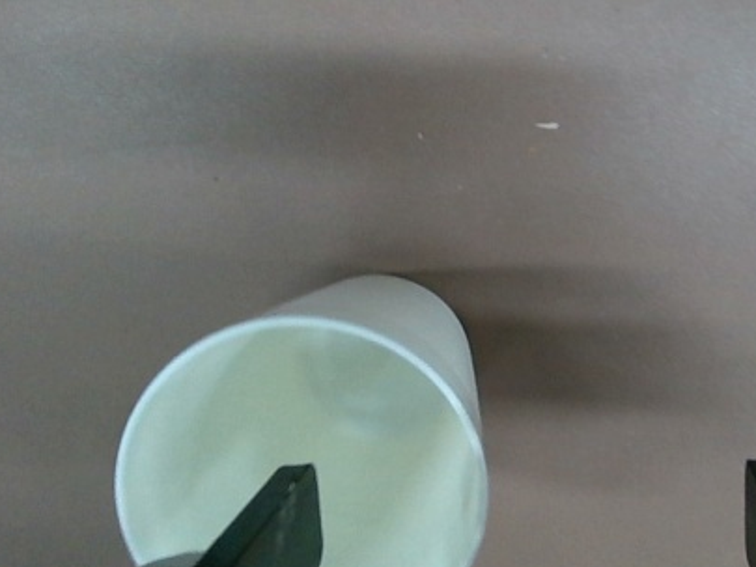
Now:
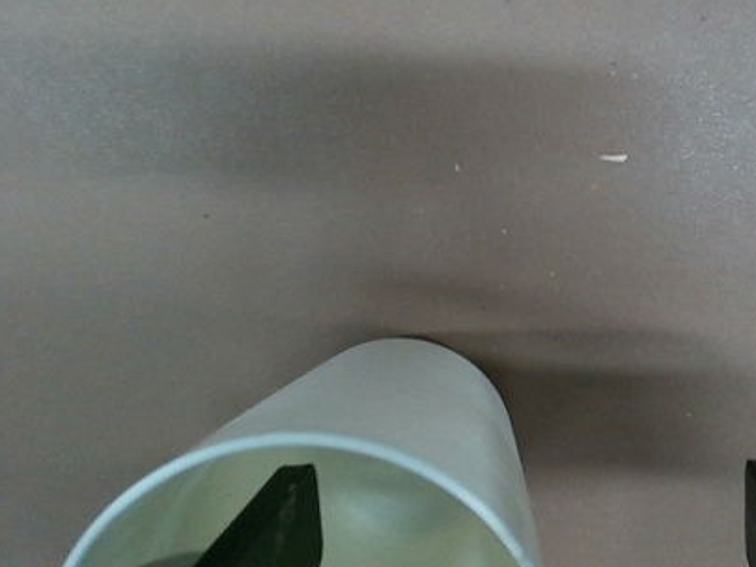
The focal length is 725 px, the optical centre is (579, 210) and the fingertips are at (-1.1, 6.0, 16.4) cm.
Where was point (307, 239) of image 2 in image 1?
[298, 196]
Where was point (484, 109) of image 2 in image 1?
[440, 87]
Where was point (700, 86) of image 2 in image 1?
[617, 66]
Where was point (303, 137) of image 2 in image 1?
[294, 113]
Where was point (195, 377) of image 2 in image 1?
[208, 310]
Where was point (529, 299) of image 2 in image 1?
[483, 242]
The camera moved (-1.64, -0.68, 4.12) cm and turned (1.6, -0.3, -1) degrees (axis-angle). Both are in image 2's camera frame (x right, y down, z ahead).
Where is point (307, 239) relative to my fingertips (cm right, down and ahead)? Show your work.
Match in image 1: (298, 196)
Lens distortion: small
With the camera's turn undone = (298, 196) rotated by (-1.6, 0.3, 1) degrees = (303, 211)
Shift in y = 211 − 239 = -28 px
Pixels from centre = 211 − 210 = 1 px
Depth = (focal length × move down − pixels from centre × move ahead) ÷ shift = (725 × (-0.68) − 1 × 4.12) ÷ (-28) = (-493 − 4.12) ÷ (-28) = -497.12 ÷ (-28) = 17.8 cm
Right of the camera = (x − centre x) × depth ÷ focal length = (307 − 579) × 17.8 ÷ 725 = -6.7 cm
Down from the camera = (y − centre y) × depth ÷ focal length = (239 − 210) × 17.8 ÷ 725 = 0.7 cm
From the fingertips = (right, down, depth) − fingertips = (-6.7, 0.7, 17.8) − (-1.1, 6.0, 16.4) = (-5.6, -5.3, 1.4) cm
Between the fingers? no
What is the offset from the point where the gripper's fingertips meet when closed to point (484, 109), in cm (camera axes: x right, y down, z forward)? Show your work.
Match in image 1: (440, 87)
Lens distortion: small
With the camera's turn undone = (440, 87) rotated by (-1.6, 0.3, 1) degrees = (447, 105)
Shift in x = 447 − 484 = -37 px
Pixels from centre = 447 − 579 = -132 px
Depth = (focal length × move right − pixels from centre × move ahead) ÷ shift = (725 × (-1.64) − (-132) × 4.12) ÷ (-37) = (-1189 − (-543.84)) ÷ (-37) = -645.16 ÷ (-37) = 17.4 cm
Right of the camera = (x − centre x) × depth ÷ focal length = (484 − 579) × 17.4 ÷ 725 = -2.3 cm
Down from the camera = (y − centre y) × depth ÷ focal length = (109 − 210) × 17.4 ÷ 725 = -2.4 cm
From the fingertips = (right, down, depth) − fingertips = (-2.3, -2.4, 17.4) − (-1.1, 6.0, 16.4) = (-1.2, -8.4, 1.0) cm
Between the fingers? no
